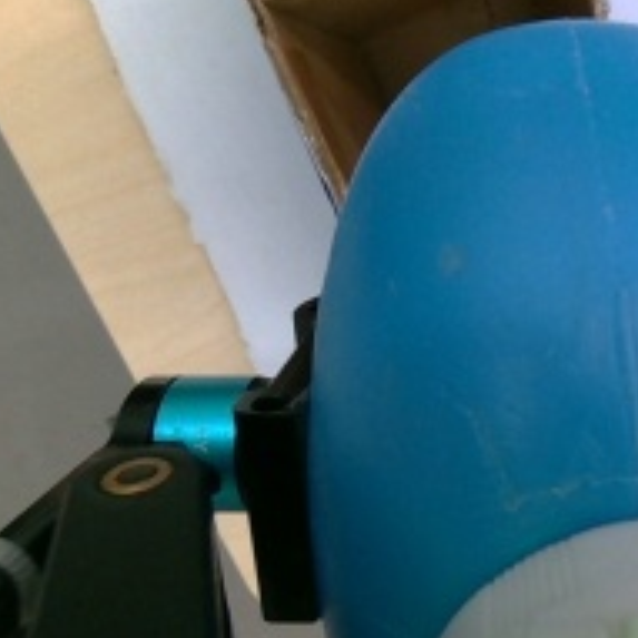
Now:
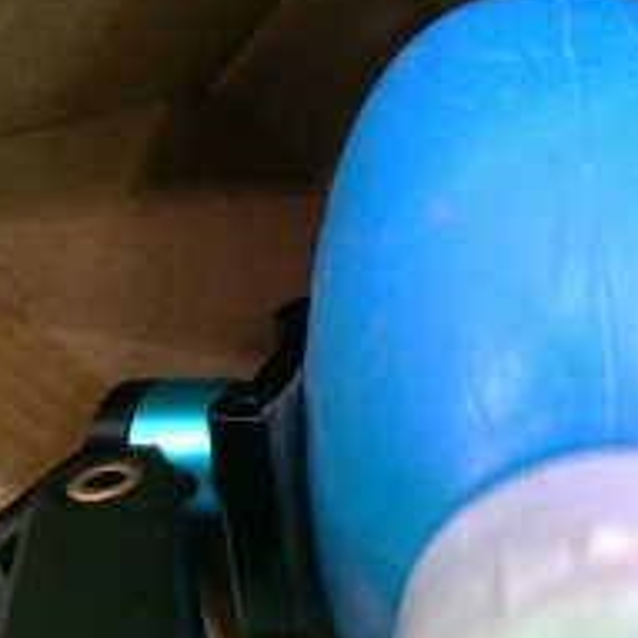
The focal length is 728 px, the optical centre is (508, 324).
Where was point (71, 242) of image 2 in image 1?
[324, 72]
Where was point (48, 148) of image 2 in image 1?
[320, 36]
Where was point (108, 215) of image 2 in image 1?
[332, 71]
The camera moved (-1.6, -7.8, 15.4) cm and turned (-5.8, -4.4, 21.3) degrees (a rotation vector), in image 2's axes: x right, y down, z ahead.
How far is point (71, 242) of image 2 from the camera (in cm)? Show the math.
In image 1: (324, 72)
Lens distortion: small
Corrected for the turn = (324, 72) rotated by (5.8, 4.4, -21.3) degrees = (283, 71)
Parallax in x = 283 − 71 = 212 px
Pixels from centre = 283 − 508 = -225 px
Depth = (focal length × move right − pixels from centre × move ahead) ÷ parallax = (728 × (-1.6) − (-225) × 15.4) ÷ 212 = (-1164.8 − (-3465)) ÷ 212 = 2300.2 ÷ 212 = 10.8 cm
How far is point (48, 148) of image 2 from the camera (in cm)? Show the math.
In image 1: (320, 36)
Lens distortion: small
Corrected for the turn = (320, 36) rotated by (5.8, 4.4, -21.3) degrees = (265, 37)
Parallax in x = 265 − 48 = 217 px
Pixels from centre = 265 − 508 = -243 px
Depth = (focal length × move right − pixels from centre × move ahead) ÷ parallax = (728 × (-1.6) − (-243) × 15.4) ÷ 217 = (-1164.8 − (-3742.2)) ÷ 217 = 2577.4 ÷ 217 = 11.9 cm
